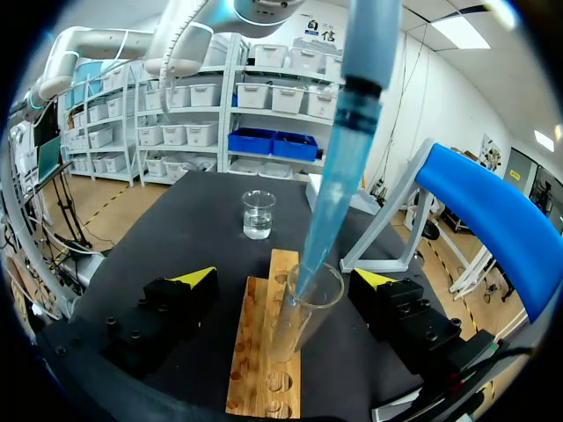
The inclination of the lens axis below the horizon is 33 degrees.
